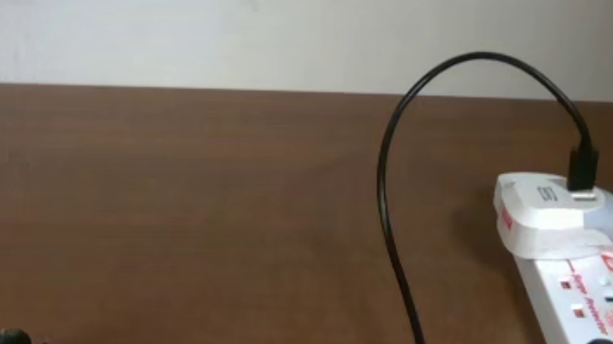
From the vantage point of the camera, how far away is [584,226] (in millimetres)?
327

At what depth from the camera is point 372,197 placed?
1.450ft

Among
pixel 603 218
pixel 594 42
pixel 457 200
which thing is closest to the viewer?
pixel 603 218

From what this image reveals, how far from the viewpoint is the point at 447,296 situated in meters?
0.349

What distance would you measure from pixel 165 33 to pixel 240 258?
316 mm

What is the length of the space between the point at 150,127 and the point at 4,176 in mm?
134

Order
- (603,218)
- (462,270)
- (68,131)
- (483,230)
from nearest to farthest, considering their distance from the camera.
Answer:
(603,218) → (462,270) → (483,230) → (68,131)

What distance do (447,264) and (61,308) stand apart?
0.243m

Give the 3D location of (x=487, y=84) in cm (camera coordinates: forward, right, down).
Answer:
(60.6, 19.6, -9.5)

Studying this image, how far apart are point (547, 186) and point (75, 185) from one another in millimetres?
351

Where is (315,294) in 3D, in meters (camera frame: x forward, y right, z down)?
(0.349, 0.006, 0.075)

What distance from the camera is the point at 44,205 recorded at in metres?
0.430

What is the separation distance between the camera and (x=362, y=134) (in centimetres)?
53.3

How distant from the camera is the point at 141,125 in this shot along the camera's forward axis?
0.547m

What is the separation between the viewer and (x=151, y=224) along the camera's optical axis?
0.411 metres

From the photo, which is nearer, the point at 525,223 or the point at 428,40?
the point at 525,223

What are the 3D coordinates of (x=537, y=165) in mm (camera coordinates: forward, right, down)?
(487, 201, -6)

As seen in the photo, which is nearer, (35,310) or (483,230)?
(35,310)

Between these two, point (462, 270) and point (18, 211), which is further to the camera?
point (18, 211)

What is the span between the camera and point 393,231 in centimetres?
40.4

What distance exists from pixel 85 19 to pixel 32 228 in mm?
277

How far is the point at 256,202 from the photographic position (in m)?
0.436

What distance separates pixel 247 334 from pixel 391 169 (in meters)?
0.212
